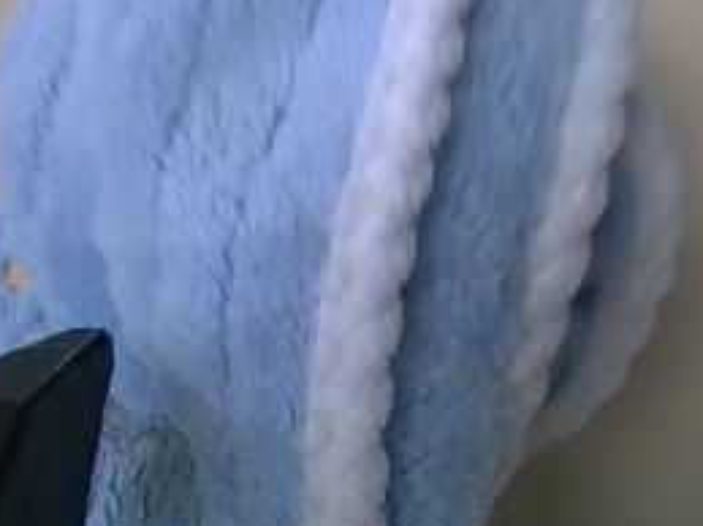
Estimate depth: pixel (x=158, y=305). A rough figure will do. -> about 127 mm
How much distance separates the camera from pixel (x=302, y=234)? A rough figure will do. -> about 117 mm
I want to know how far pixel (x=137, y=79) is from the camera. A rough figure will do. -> about 131 mm
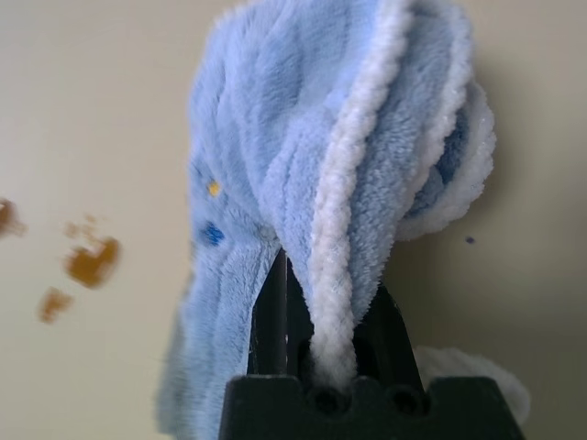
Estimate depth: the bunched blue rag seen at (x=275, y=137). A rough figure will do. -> about 105 mm
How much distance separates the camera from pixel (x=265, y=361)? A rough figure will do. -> about 77 mm
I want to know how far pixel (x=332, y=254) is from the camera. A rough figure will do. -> about 76 mm
